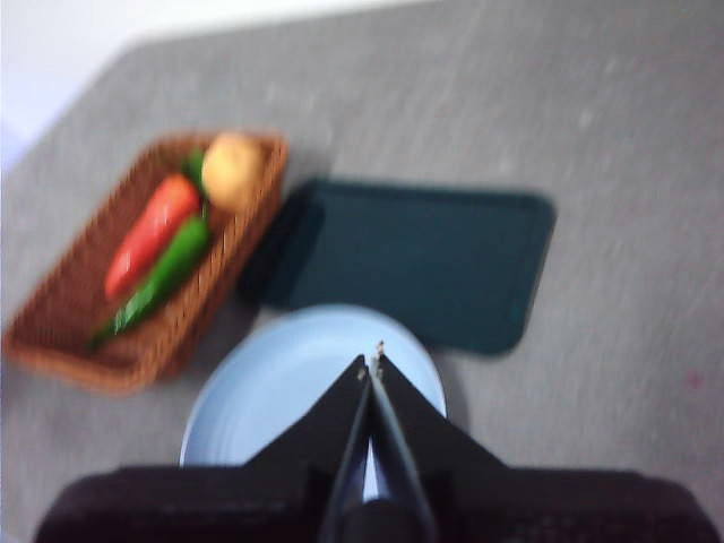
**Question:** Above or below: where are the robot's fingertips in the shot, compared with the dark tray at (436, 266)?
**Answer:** below

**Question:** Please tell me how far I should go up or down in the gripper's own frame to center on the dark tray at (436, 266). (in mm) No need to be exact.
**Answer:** down by 81

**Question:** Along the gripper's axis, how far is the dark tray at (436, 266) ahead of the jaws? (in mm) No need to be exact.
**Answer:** 299

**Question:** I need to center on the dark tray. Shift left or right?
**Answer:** right

